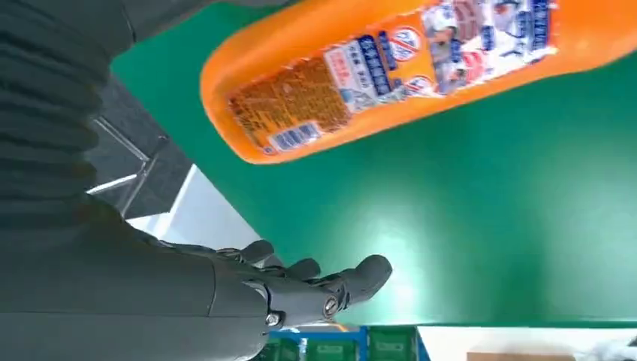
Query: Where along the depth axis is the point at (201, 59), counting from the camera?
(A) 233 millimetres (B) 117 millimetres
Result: A
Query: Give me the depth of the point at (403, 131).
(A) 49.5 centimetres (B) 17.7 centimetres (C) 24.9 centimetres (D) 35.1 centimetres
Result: C
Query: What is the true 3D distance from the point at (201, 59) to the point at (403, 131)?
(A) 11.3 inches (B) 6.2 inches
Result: B
